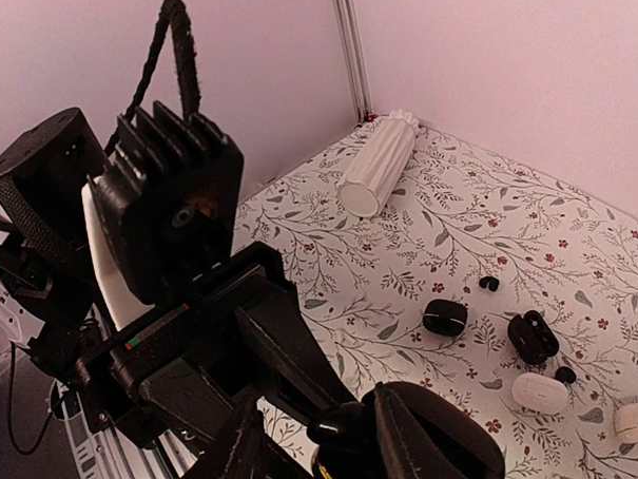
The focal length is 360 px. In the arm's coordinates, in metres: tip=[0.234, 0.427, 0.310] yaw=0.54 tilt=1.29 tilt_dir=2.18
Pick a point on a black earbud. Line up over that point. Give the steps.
Black earbud: pixel (491, 283)
Going straight down, the gripper lands at: (321, 411)
Gap right in the picture ≈ 0.170 m
Gap up in the picture ≈ 0.228 m
Picture right, in the arm's axes = (cos(yaw), sin(yaw)) = (cos(0.54), sin(0.54)) = (0.858, 0.514)
Picture up, in the arm's axes = (-sin(yaw), cos(yaw)) = (-0.514, 0.858)
Move = gap right × picture right + gap up × picture up = 0.170 × (0.858, 0.514) + 0.228 × (-0.514, 0.858) = (0.029, 0.283) m
Target = tip + move = (0.234, 0.427) + (0.029, 0.283) = (0.263, 0.710) m
Distance to move = √(0.029² + 0.283²) = 0.284 m
Lined up before moving (within 0.02 m)? 0.284 ≥ 0.02, so no
